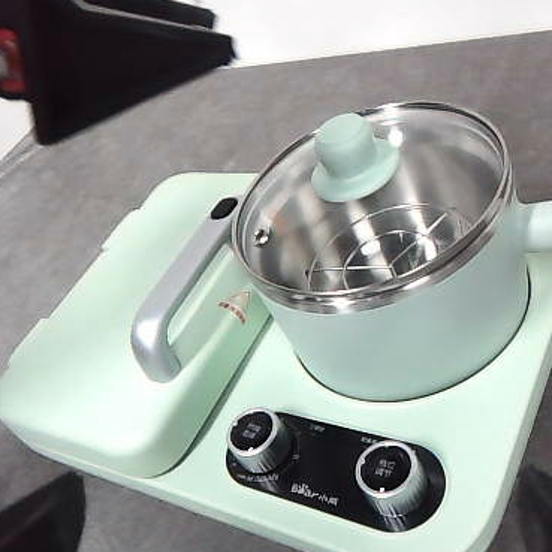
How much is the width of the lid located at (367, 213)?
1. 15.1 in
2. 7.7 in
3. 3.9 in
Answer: 3.
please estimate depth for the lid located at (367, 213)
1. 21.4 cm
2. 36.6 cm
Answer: 2.
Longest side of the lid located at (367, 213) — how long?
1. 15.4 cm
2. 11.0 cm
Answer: 1.
